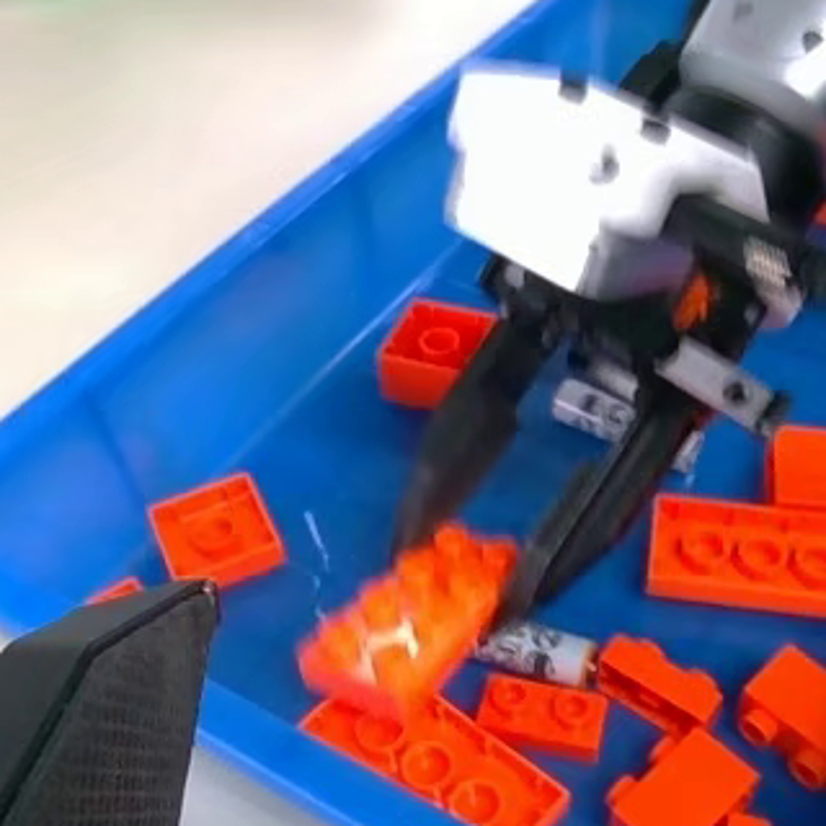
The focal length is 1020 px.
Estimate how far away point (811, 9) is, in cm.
21.2
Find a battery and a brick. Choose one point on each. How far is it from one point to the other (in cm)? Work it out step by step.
Battery: at (535, 654), depth ≈ 25.0 cm
Brick: at (403, 615), depth ≈ 23.7 cm
Difference across the image ≈ 3.3 cm
Depth difference = 25.0 − 23.7 = 1.3 cm
Straight-line distance = √(difference across the image² + depth difference²) = √(3.3² + 1.3²) = 3.5 cm
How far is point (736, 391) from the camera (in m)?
0.228
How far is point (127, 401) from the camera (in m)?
0.264
